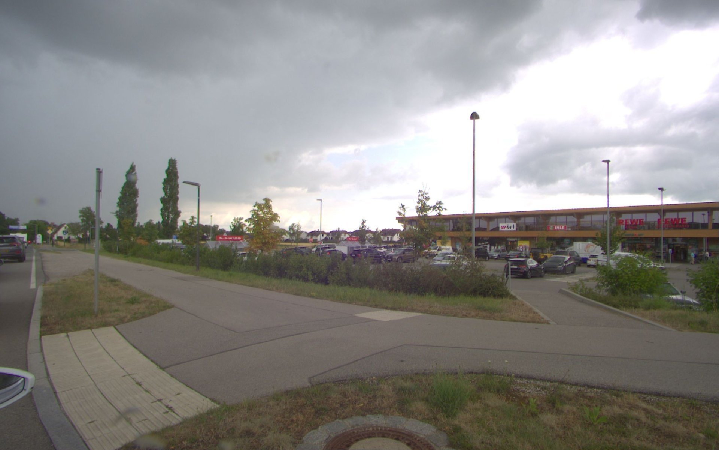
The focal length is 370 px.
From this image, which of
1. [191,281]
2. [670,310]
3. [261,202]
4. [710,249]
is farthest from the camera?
[710,249]

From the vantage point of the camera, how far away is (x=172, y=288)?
35.1 feet

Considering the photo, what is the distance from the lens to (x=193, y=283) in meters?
12.2

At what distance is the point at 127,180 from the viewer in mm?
69868

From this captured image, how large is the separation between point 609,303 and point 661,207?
60.6 m

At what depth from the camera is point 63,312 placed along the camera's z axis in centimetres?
674

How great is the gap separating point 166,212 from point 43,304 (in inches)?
2865

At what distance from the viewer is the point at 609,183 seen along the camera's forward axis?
2671cm

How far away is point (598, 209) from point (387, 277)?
62.2 m

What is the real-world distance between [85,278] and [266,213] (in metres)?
12.4

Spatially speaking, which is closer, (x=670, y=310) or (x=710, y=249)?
(x=670, y=310)

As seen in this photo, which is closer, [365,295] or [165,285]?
[365,295]

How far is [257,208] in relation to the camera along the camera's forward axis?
2517 cm

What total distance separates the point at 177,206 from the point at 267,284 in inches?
2768

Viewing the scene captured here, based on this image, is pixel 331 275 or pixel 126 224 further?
pixel 126 224

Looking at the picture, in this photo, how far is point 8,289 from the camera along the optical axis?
10373 millimetres

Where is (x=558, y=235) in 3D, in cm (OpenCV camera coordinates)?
(3234, 62, 5971)

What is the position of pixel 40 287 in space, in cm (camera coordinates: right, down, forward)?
(-875, 147, 1006)

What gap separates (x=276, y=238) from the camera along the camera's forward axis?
24.6 m

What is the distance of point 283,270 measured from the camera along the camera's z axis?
57.8ft

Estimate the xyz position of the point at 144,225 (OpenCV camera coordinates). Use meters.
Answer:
(-26.94, -0.73, 46.03)

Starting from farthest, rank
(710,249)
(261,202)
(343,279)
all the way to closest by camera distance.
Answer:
1. (710,249)
2. (261,202)
3. (343,279)

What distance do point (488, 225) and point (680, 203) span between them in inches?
1237
